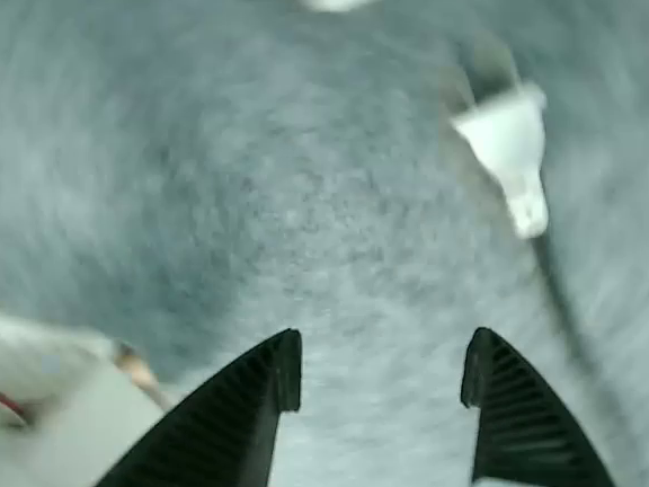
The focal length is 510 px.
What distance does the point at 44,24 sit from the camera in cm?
14.3

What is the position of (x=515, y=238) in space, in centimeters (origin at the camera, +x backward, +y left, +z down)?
(-15.9, -6.0, -0.2)

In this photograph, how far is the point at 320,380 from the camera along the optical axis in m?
0.191

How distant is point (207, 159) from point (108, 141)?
30 millimetres

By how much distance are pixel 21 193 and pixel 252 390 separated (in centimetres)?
11.2

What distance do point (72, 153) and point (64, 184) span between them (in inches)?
0.43

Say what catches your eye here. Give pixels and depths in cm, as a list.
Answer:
- desk [252,202]: 16.2 cm
- plug [509,145]: 14.6 cm

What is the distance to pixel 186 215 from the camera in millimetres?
166

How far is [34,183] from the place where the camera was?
164mm

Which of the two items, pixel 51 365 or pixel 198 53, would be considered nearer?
pixel 198 53

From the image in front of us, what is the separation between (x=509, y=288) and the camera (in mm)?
167

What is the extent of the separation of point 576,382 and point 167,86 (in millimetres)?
169

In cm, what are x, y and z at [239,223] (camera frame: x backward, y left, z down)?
(-16.5, 2.7, -0.6)

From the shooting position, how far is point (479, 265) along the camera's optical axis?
164 millimetres

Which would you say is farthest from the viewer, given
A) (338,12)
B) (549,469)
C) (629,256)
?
(629,256)

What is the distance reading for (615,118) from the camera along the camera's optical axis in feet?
0.461

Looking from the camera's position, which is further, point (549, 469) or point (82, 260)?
point (82, 260)

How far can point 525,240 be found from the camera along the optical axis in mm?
159
